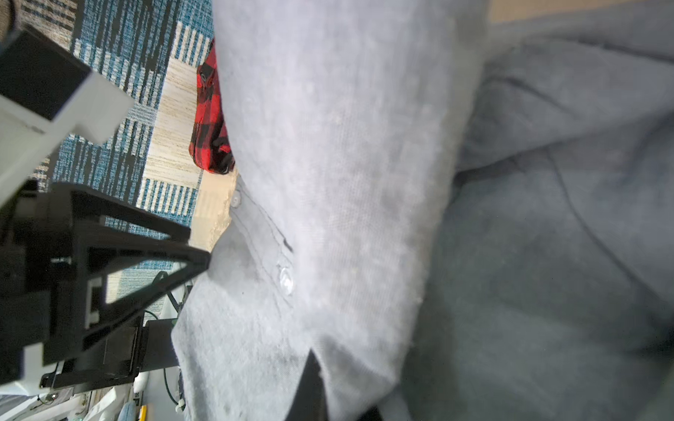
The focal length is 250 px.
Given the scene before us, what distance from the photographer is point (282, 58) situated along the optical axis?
0.232 feet

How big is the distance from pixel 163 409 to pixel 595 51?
68.7cm

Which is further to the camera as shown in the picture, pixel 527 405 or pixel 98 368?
pixel 98 368

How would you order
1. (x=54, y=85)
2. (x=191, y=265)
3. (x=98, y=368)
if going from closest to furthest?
(x=54, y=85), (x=191, y=265), (x=98, y=368)

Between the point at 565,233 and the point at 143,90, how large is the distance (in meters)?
0.69

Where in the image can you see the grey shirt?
(326, 175)

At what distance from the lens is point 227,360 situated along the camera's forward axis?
15.1 cm

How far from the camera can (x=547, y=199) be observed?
8.9 cm

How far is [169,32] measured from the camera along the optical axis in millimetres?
505

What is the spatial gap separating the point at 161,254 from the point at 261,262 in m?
0.06

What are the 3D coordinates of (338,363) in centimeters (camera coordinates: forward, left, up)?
(7.5, 0.0, -4.2)

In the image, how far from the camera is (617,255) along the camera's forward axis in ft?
0.25

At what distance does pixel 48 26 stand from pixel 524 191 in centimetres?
71.3

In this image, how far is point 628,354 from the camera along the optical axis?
76 mm

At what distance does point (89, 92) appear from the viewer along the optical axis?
4.74 inches

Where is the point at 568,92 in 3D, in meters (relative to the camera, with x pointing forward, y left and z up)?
(0.083, -0.076, 0.036)

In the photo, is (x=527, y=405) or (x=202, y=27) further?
(x=202, y=27)

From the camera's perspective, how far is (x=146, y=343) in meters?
0.34
